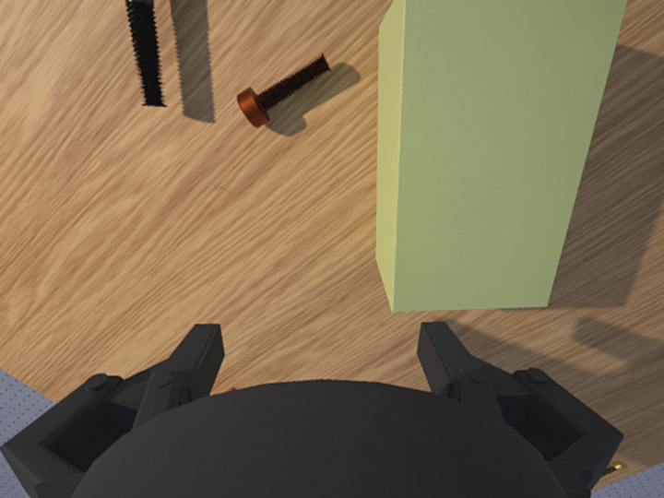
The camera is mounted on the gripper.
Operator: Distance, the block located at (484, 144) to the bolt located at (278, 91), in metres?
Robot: 0.083 metres
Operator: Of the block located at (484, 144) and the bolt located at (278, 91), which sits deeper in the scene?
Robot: The bolt
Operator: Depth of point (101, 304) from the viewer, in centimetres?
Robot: 18.4 centimetres
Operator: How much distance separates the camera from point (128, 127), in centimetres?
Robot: 14.7 centimetres
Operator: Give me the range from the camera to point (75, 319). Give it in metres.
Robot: 0.188 metres
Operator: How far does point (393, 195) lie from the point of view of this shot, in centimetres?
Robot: 11.4 centimetres
